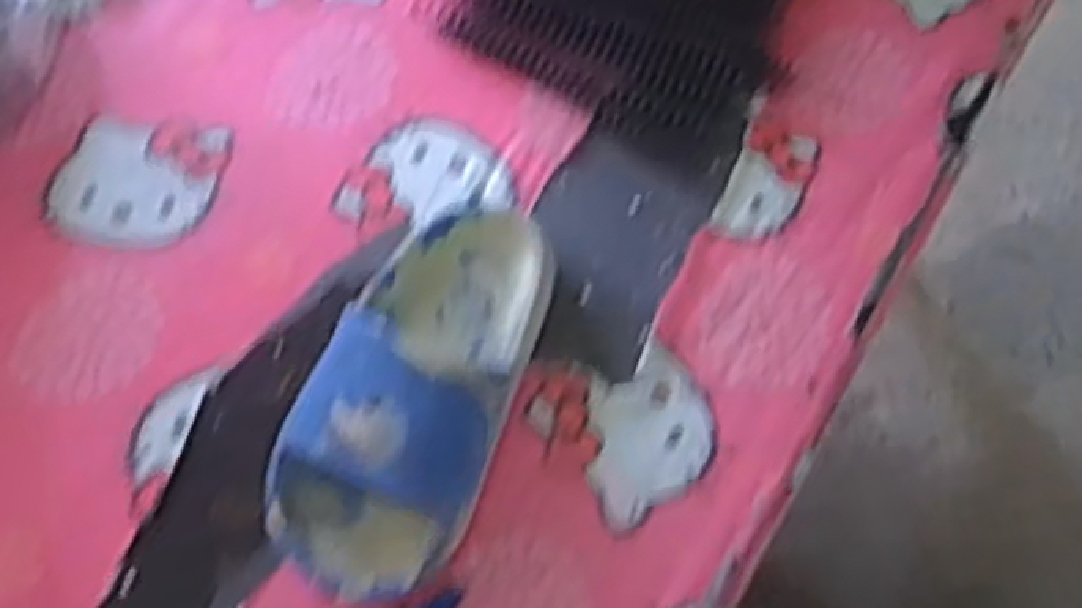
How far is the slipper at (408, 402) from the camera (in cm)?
47.5
